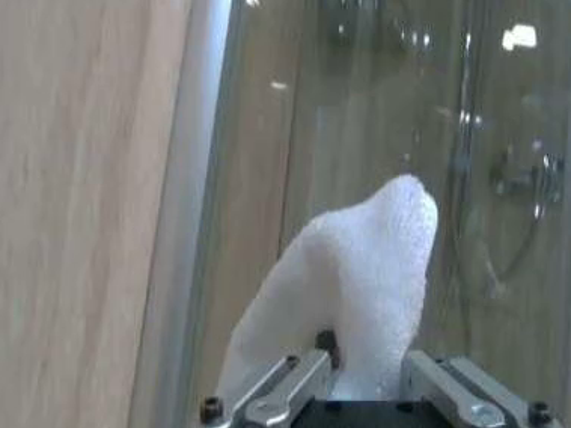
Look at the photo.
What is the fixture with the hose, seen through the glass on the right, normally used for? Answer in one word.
Showering
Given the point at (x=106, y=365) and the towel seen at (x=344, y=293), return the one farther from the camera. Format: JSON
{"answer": "point at (x=106, y=365)"}
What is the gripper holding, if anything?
A white cloth
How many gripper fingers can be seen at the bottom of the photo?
Two
